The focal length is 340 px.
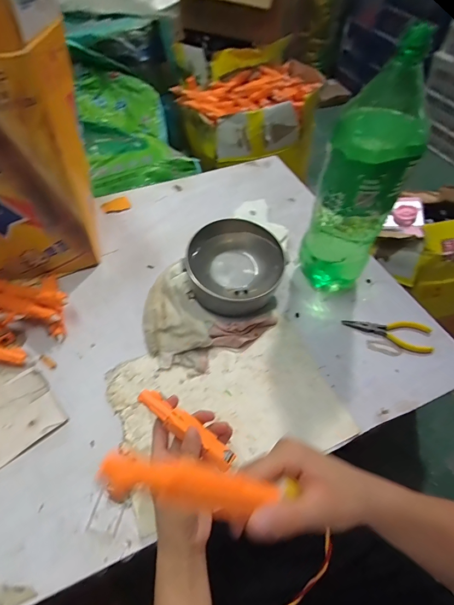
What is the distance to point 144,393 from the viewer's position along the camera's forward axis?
36.9 centimetres

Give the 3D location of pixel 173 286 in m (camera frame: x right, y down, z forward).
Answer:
(-0.081, -0.023, 0.517)

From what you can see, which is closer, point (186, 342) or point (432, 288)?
point (186, 342)

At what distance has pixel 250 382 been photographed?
17.84 inches

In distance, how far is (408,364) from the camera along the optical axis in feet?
1.561

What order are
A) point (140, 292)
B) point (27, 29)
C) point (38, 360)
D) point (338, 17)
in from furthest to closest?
point (338, 17) > point (140, 292) > point (38, 360) > point (27, 29)

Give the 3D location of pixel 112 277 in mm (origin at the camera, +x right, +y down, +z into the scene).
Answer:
(-185, -38, 558)

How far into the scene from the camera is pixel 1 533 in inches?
13.15

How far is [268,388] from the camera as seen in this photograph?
44.9 cm

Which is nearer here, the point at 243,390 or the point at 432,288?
the point at 243,390

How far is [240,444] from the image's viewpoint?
0.403 meters

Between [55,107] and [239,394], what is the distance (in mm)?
408

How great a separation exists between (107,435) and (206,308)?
0.226 m

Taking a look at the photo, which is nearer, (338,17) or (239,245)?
(239,245)

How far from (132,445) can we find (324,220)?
37.5 centimetres

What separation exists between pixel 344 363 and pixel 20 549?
1.409 ft

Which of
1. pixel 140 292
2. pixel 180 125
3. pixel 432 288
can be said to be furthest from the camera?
pixel 180 125

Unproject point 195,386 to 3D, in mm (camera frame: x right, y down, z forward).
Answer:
(-42, 111, 448)

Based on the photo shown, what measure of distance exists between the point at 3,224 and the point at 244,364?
1.213ft

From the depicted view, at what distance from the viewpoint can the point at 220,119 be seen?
33.62 inches

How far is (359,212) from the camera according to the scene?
1.379 ft

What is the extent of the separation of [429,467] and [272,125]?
1.044m

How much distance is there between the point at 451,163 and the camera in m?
1.613
